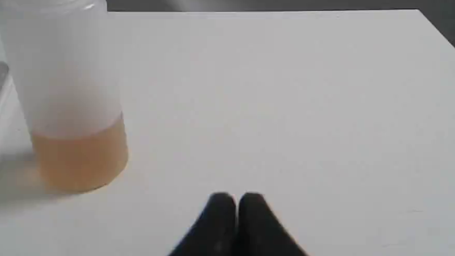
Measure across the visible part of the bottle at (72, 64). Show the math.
Real span ~ 6.8 cm
Edges: (13, 81), (111, 54)
Span in the image = sqrt((111 - 13)**2 + (81 - 54)**2) = 102 px
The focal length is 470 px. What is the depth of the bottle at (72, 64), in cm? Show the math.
Distance = focal length * real span / span in the image = 470 * 6.8 / 102 = 31.3 cm
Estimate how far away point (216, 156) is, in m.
0.412
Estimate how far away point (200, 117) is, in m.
0.460
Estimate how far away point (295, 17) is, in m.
0.660
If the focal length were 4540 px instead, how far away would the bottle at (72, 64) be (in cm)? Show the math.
Distance = focal length * real span / span in the image = 4540 * 6.8 / 102 = 302.7 cm
